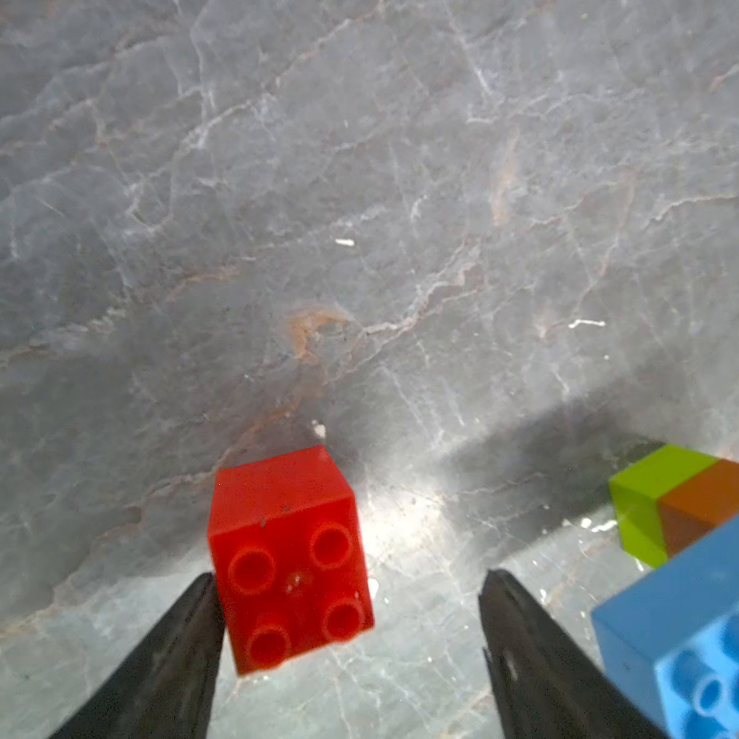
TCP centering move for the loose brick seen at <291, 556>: 0.5 inches to the left, then 0.6 inches up
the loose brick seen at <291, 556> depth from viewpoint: 3.4 inches
